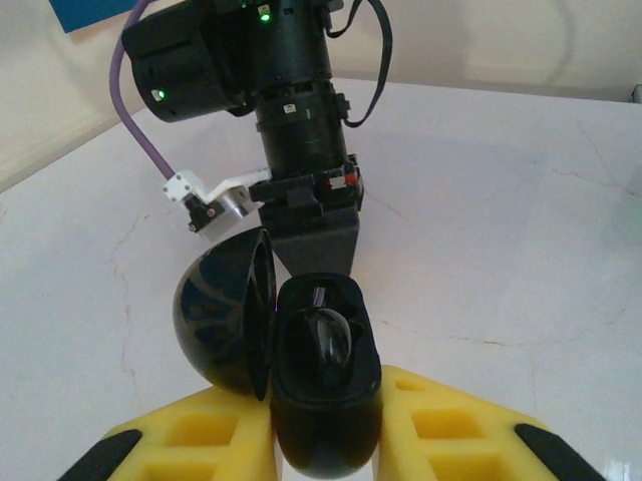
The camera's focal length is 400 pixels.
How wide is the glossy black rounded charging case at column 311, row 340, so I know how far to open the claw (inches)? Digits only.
1.7

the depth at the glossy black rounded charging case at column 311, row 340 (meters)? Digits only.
0.069

